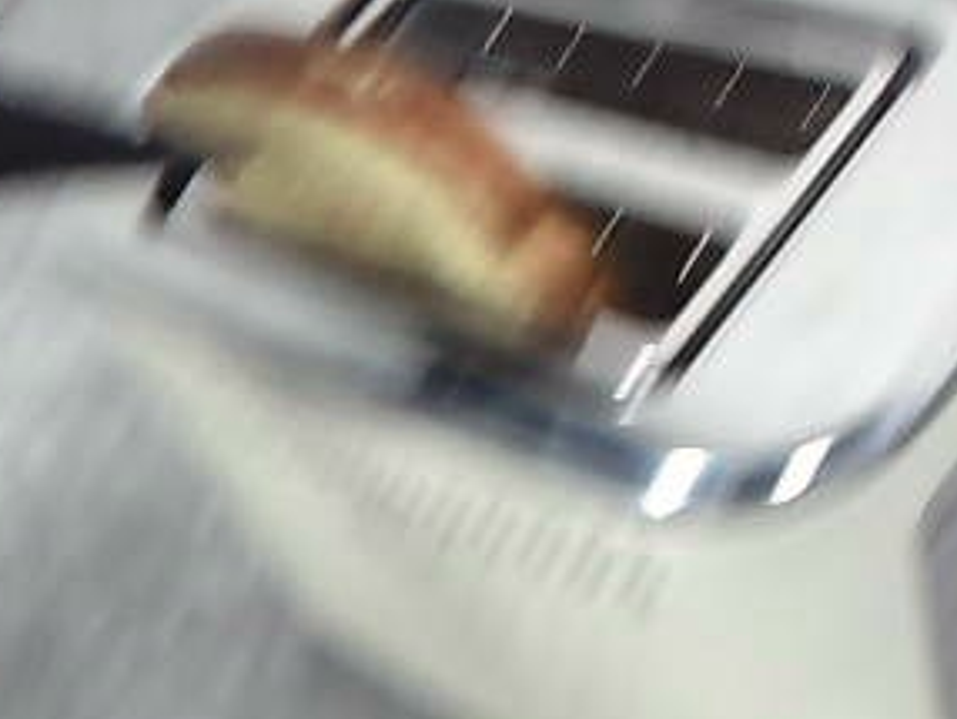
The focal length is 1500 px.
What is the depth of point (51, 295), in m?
0.670
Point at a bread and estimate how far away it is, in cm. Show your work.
Pixel: (349, 155)
Endpoints: (169, 67), (598, 272)
Size in pixels = √((598 − 169)² + (272 − 67)²) = 475 px
Physical size ≈ 10.4 cm
Distance = focal length × physical size ÷ size in pixels = 1500 × 10.4 ÷ 475 = 32.8 cm
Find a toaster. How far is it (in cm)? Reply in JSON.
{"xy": [744, 563], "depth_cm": 29.9}
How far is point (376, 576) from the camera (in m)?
0.414
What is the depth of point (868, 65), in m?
0.344
